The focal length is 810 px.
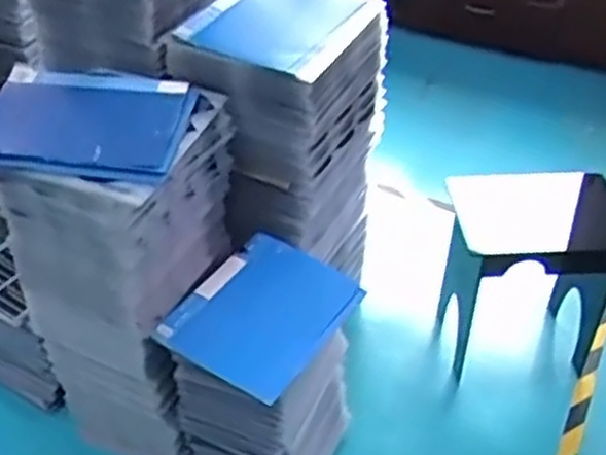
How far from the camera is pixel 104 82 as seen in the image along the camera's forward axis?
1.360 metres

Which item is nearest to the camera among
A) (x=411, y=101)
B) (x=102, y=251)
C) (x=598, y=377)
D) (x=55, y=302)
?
(x=102, y=251)

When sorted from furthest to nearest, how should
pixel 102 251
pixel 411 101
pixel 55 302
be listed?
pixel 411 101, pixel 55 302, pixel 102 251

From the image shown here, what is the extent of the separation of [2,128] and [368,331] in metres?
0.852

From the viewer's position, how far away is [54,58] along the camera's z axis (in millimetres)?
1544

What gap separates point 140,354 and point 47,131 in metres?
0.406

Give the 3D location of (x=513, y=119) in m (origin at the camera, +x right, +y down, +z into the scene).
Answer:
(0.635, -0.323, 2.470)

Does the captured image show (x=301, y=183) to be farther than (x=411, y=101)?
No

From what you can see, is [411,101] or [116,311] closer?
[116,311]

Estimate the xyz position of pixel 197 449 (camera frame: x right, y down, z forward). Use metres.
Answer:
(-0.198, 0.414, 1.496)

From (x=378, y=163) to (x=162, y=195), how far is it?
4.616ft

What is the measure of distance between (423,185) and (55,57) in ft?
4.604

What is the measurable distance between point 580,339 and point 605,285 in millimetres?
142

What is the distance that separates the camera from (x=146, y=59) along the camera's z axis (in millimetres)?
1439

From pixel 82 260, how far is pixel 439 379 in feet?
2.904

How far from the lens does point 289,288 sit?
4.680 ft

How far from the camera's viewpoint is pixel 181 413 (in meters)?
1.437

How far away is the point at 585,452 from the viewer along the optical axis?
165.3 cm

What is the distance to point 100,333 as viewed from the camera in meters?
1.378

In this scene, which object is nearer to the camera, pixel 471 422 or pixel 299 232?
pixel 299 232

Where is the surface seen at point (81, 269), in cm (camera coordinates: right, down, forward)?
(-35.7, 6.7, 129.8)

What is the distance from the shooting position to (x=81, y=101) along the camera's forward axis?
1.322 meters

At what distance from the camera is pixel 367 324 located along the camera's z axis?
68.72 inches
